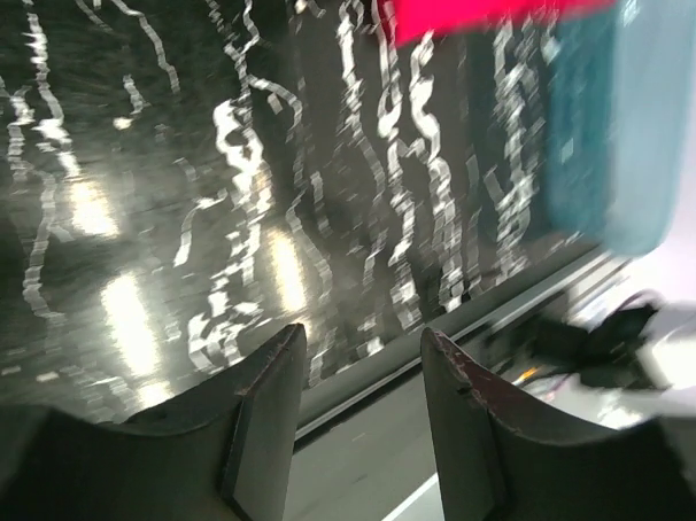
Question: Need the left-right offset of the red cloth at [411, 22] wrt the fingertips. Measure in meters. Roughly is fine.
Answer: 0.03 m to the right

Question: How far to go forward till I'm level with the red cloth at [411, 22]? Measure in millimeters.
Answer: 265 mm

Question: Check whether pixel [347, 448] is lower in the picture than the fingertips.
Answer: yes

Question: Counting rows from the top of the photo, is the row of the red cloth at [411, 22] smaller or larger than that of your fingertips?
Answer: smaller

